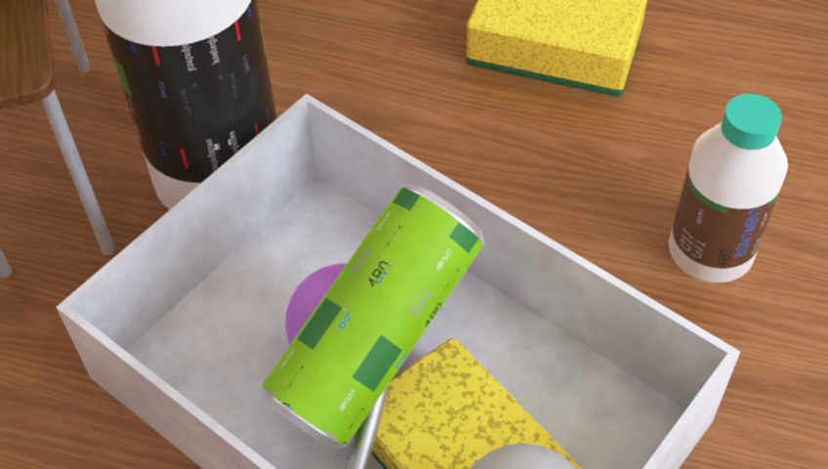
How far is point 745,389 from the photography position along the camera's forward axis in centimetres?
65.5

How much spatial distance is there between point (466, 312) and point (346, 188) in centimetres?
11.9

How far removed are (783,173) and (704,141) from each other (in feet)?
0.155

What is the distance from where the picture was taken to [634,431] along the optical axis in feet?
2.090

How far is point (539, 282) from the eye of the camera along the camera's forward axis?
659 mm

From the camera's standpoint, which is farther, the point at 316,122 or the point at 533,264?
the point at 316,122

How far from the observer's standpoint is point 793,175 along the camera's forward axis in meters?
0.751

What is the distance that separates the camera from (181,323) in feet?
2.253

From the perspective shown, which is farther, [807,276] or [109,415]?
[807,276]

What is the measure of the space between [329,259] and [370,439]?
0.500 feet

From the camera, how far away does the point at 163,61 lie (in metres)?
0.623

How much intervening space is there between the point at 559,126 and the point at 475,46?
0.084m

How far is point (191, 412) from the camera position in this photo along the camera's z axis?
0.569 m

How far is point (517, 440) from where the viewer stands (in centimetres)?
60.5

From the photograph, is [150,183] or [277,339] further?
[150,183]

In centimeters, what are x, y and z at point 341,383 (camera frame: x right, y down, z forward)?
(-3.6, 7.3, 55.8)

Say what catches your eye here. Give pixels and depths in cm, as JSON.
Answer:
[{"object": "sponge", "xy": [558, 40], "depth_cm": 77.7}, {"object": "can", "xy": [373, 316], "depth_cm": 56.2}]

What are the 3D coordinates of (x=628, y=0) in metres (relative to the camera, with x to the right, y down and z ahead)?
(0.151, -0.164, 0.800)
